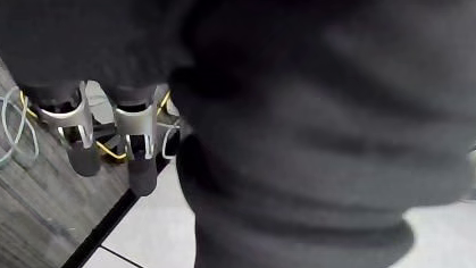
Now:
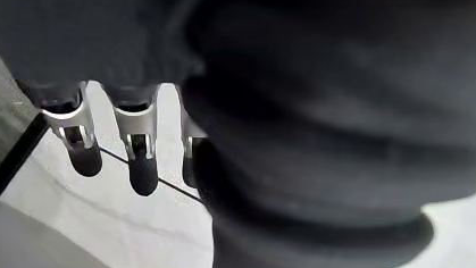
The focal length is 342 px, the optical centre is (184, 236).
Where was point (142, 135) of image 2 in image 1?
on the gripper
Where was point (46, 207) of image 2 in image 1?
out of view
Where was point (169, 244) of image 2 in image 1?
out of view
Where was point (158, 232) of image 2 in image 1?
out of view
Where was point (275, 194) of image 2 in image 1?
on the gripper
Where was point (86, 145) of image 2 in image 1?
on the gripper
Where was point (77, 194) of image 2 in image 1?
out of view
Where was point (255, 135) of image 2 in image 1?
on the gripper
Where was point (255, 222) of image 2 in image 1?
on the gripper
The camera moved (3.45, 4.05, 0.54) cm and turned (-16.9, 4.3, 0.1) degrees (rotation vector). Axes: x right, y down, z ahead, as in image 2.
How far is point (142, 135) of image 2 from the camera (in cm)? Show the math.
In image 1: it moves with the camera, so can't triangulate
Depth by eye ~ 15.1 cm
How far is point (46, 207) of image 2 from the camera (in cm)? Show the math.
In image 1: out of view, so can't triangulate
Depth by eye ~ 73.3 cm
